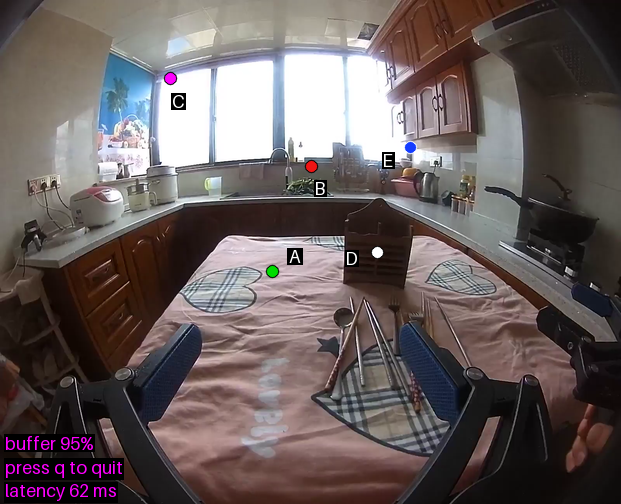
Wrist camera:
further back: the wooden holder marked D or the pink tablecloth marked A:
The pink tablecloth
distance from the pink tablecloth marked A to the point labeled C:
2.68 m
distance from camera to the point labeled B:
1.99 m
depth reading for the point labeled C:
1.80 m
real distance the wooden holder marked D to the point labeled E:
2.15 m
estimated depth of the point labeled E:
2.08 m
